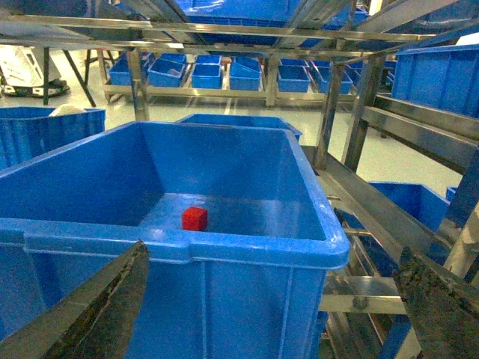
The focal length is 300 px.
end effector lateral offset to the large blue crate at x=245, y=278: left by 0.01 m
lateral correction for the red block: left by 0.10 m
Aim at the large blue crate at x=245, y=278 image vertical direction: down
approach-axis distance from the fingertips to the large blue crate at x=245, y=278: 0.08 m
